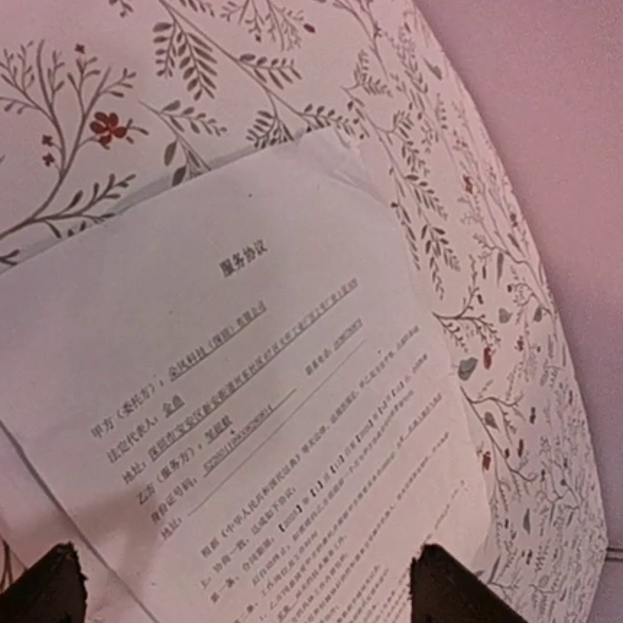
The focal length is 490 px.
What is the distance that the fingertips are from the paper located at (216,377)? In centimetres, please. 9.0 centimetres.
